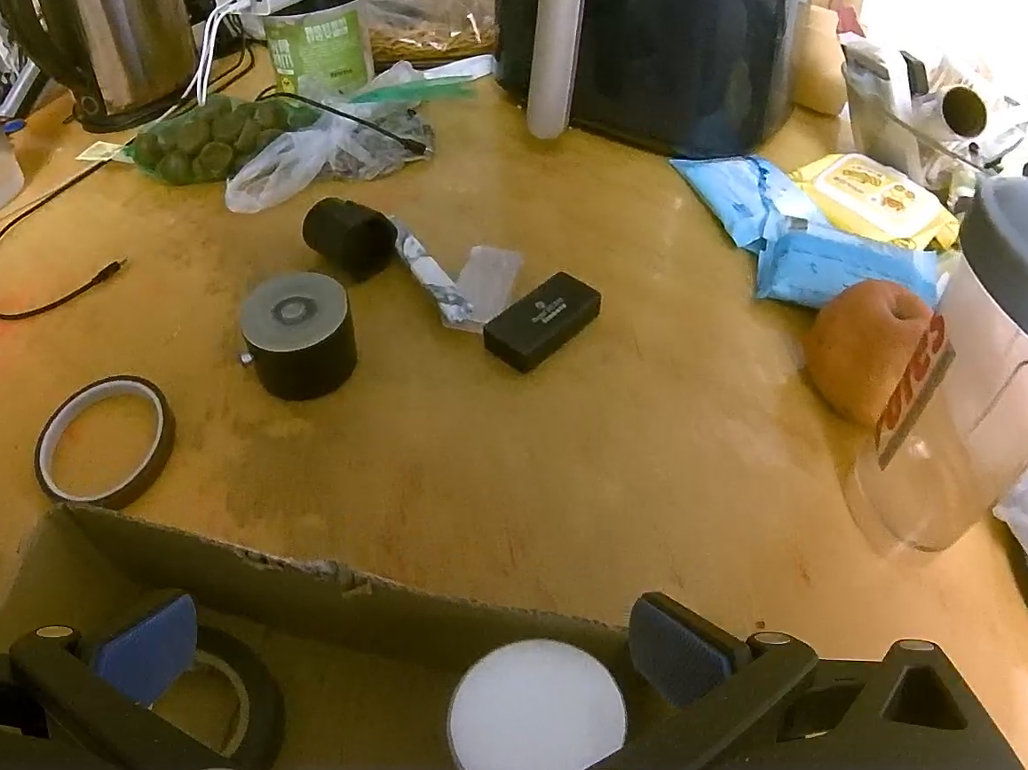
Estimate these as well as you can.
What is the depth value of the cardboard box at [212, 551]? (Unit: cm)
Estimated at 22.0 cm.
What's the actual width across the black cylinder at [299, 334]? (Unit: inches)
Maybe 2.2 in.
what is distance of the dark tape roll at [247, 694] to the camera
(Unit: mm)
Close to 236 mm.
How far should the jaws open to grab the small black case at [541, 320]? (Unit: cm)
That'd be about 3.6 cm.
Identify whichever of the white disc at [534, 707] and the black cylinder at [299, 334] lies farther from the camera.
That would be the black cylinder.
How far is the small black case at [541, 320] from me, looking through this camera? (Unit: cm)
It's about 35.1 cm away.
